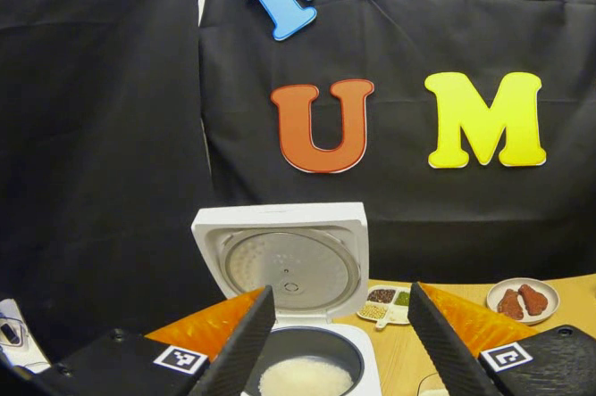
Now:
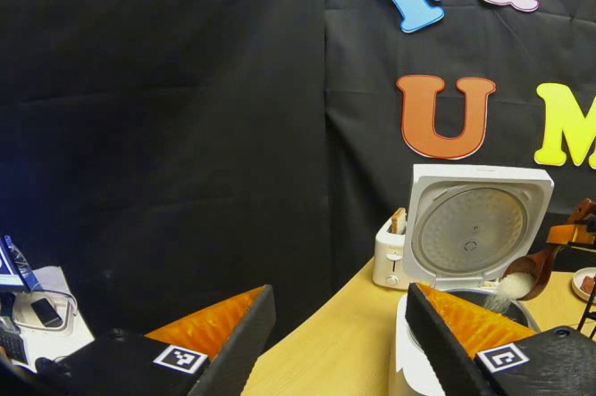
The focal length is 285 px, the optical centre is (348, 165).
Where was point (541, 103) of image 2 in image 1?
[431, 97]
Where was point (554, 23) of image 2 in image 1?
[445, 3]
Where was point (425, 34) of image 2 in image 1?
[299, 39]
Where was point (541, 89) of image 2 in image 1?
[431, 82]
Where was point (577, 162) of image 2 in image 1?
[484, 161]
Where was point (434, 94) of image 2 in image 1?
[309, 104]
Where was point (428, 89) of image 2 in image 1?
[302, 99]
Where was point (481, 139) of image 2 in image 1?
[363, 147]
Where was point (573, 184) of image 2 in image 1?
[480, 186]
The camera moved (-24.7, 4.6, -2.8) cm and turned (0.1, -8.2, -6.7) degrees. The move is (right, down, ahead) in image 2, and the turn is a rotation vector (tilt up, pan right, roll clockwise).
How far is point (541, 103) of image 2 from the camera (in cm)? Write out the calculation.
Match in image 1: (431, 97)
Lens distortion: too large to triangulate
Depth by eye ≈ 72.2 cm
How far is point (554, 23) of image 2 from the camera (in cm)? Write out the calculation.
Match in image 1: (445, 3)
Lens distortion: too large to triangulate
Depth by eye ≈ 63.7 cm
